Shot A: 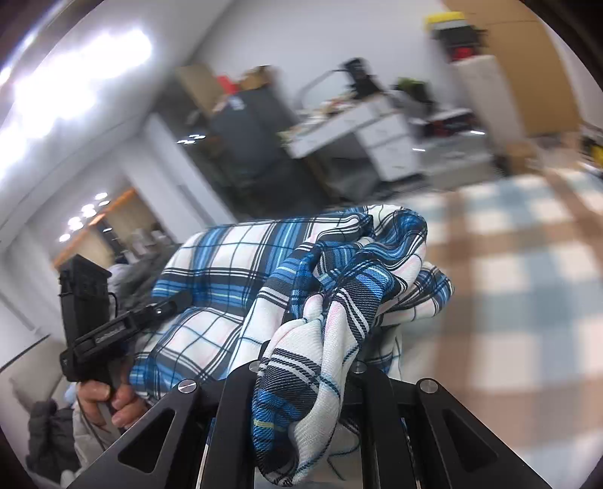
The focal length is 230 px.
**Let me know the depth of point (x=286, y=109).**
5.8 feet.

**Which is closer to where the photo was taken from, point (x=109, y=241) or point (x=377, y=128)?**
Closer: point (x=377, y=128)

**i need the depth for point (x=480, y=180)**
About 2.9 feet from the camera.

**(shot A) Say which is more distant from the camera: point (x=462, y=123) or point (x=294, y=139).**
point (x=294, y=139)

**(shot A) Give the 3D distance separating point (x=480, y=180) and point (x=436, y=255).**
Roughly 3.3 feet in a straight line.

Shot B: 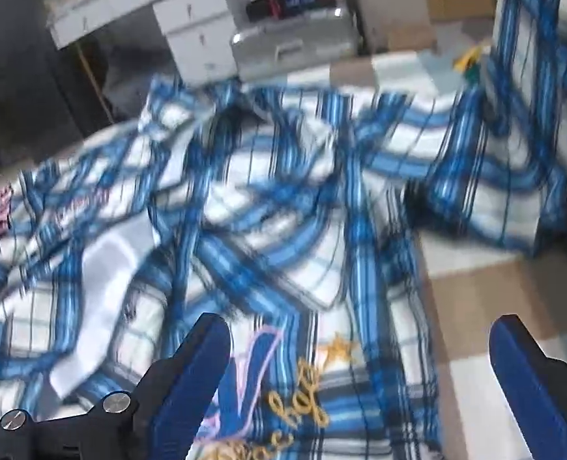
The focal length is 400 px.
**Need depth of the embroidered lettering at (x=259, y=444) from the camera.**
Looks like 0.6 feet.

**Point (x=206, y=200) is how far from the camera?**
I'd say 1.1 feet.

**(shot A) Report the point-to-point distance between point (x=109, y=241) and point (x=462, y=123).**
It's about 14.9 feet.

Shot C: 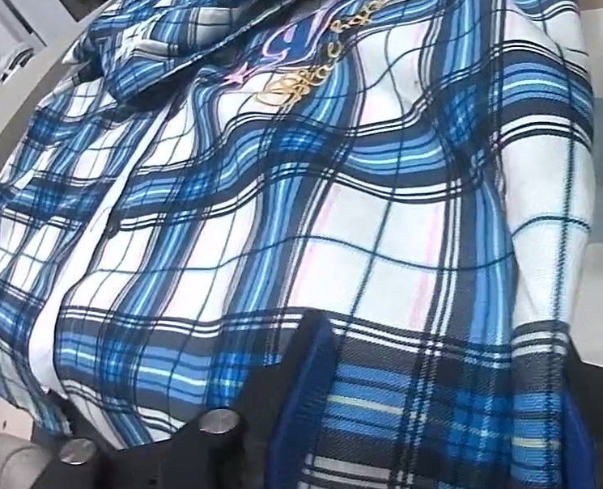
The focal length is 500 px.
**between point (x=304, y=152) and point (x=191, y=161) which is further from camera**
I think point (x=191, y=161).

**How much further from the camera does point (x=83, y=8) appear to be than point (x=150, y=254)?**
Looks like 7.9 feet.

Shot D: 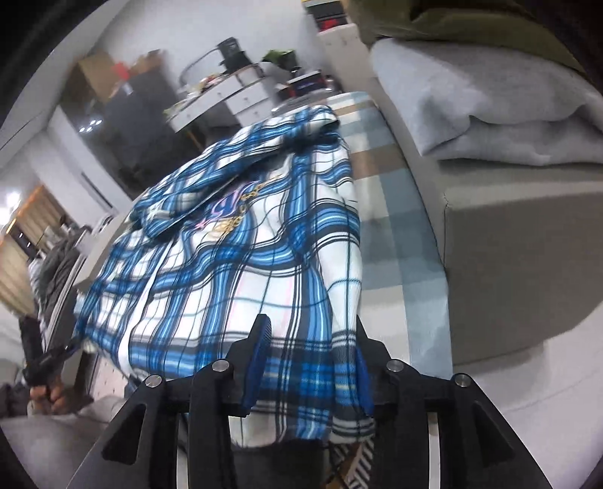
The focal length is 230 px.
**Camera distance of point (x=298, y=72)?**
I'd estimate 4.4 feet.

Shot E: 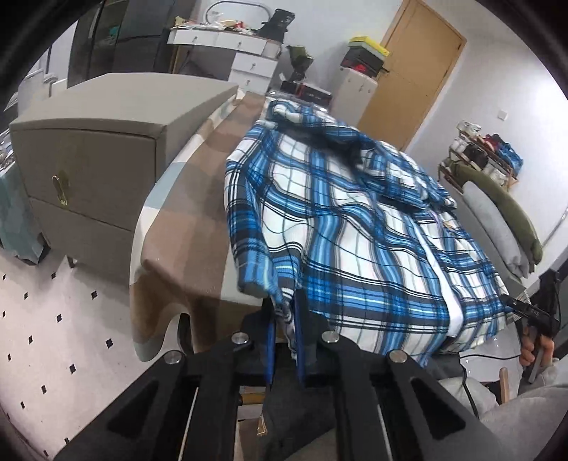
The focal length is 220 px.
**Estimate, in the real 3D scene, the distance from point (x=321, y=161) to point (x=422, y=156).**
Around 7.1 feet.

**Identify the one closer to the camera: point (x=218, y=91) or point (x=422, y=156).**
It's point (x=218, y=91).

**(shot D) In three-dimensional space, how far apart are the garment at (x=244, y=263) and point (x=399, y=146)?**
I get 0.7 feet.

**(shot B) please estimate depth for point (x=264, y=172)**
It's roughly 1.1 feet from the lens.

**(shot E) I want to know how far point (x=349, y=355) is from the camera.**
0.2 feet from the camera.

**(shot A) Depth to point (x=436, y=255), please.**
It's roughly 1.0 feet from the lens.

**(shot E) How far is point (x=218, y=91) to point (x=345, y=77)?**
I get 4.7 feet.

